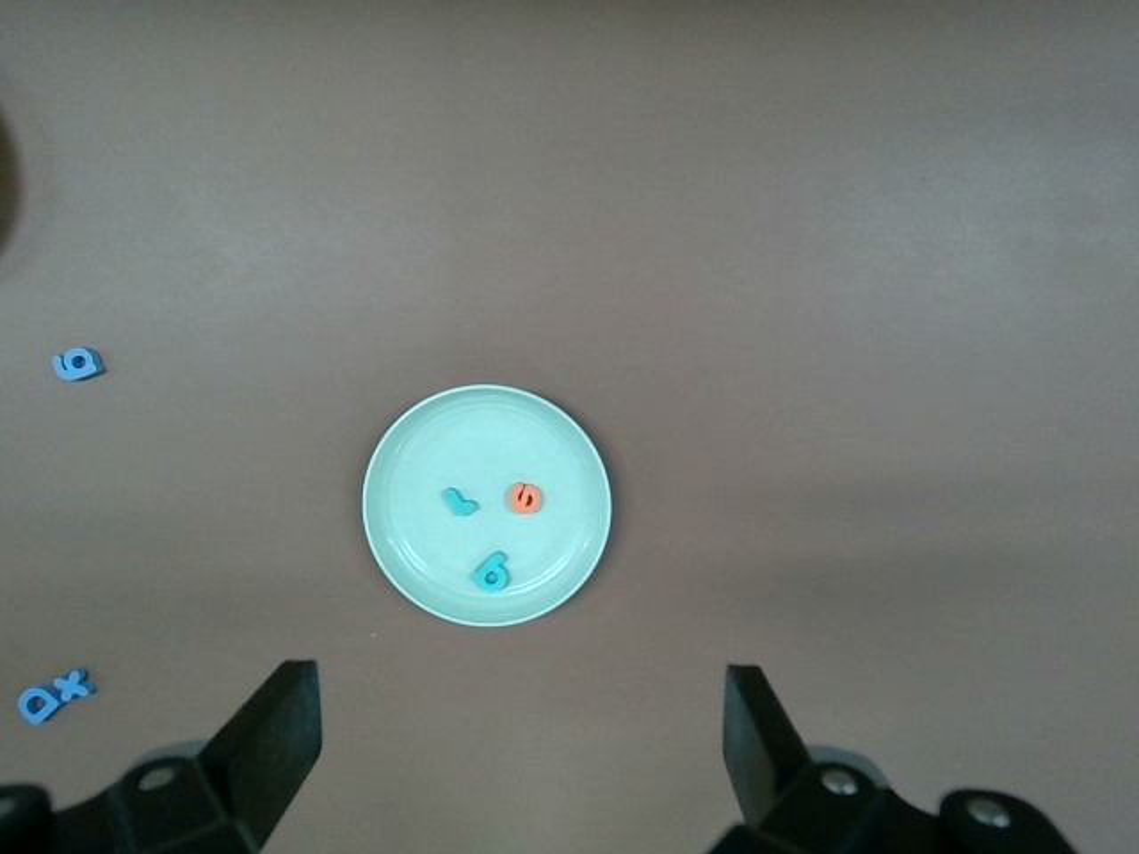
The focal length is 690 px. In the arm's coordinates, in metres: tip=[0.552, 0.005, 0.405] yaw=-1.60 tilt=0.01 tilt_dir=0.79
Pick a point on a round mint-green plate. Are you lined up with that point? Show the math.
Round mint-green plate: at (476, 440)
Where the gripper would land: (560, 450)
Error right in the picture ~ -0.069 m
Error up in the picture ~ 0.009 m
Picture right, in the arm's axes = (cos(yaw), sin(yaw)) = (cos(-1.60), sin(-1.60)) = (-0.029, -1.000)
Picture up, in the arm's axes = (-sin(yaw), cos(yaw)) = (1.000, -0.029)
Move = error right * picture right + error up * picture up = -0.069 * (-0.029, -1.000) + 0.009 * (1.000, -0.029) = (0.011, 0.069) m
Goal = tip + move = (0.552, 0.005) + (0.011, 0.069) = (0.563, 0.074) m
Length of the move = sqrt(0.011**2 + 0.069**2) = 0.070 m
Lined up (within 0.02 m)? 0.070 >= 0.02, so no
